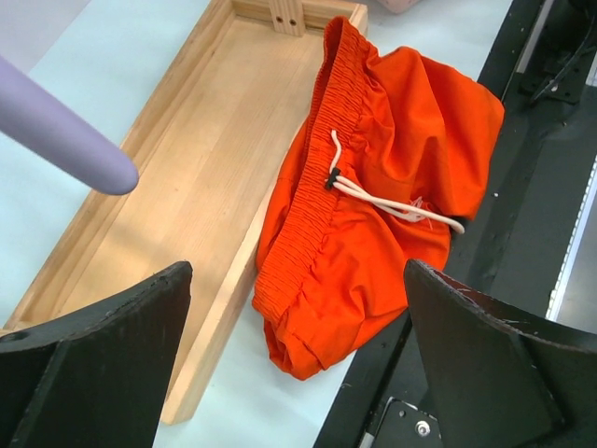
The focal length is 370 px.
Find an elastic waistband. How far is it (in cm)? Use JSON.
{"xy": [337, 105], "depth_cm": 39.7}
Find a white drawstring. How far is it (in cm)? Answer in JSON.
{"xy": [415, 214], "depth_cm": 38.7}
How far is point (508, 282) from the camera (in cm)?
39.5
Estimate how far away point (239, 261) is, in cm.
39.9
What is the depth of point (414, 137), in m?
0.373
